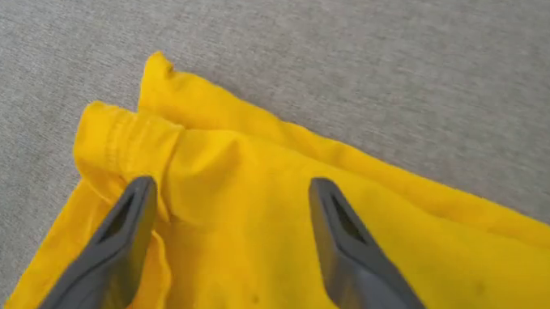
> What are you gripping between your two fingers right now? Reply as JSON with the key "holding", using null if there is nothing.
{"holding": null}
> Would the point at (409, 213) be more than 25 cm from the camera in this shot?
No
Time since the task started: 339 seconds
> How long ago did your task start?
My task started 339 seconds ago.
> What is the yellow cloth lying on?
A grey surface
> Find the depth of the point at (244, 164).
About 14.5 cm
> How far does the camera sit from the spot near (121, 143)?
About 14.0 cm
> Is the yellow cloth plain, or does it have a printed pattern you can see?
Plain, no printed pattern
